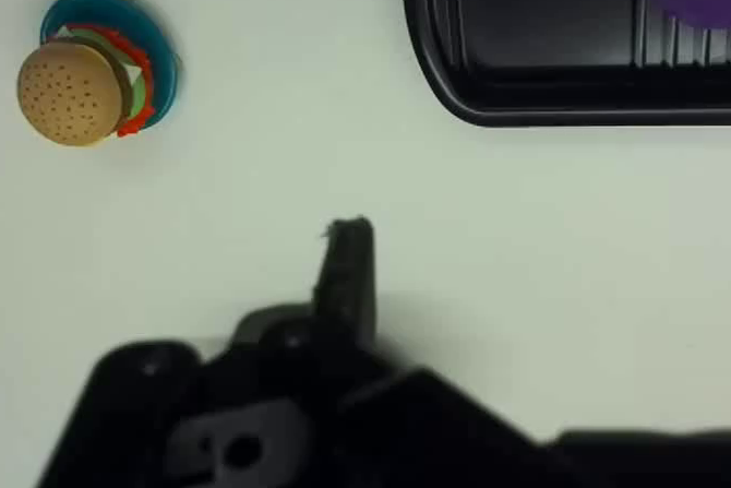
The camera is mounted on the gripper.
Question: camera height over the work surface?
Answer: 46.7 centimeters.

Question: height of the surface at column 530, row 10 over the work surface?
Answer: 0.0 centimeters.

